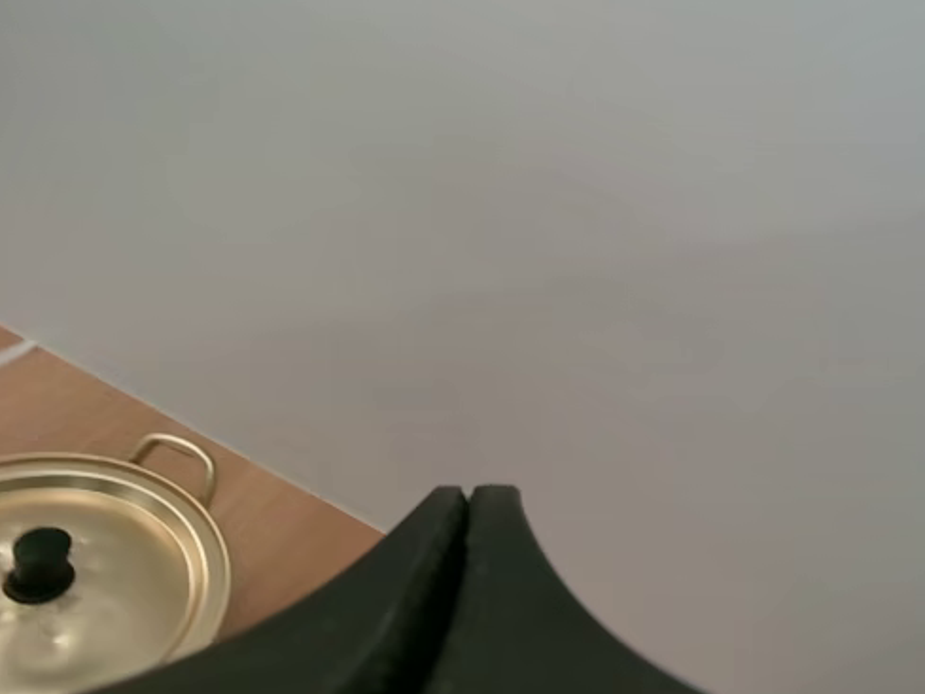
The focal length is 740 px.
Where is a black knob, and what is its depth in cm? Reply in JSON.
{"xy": [40, 562], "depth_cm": 32.6}
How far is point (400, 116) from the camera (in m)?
0.423
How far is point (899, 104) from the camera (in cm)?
35.5
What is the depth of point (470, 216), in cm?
43.7
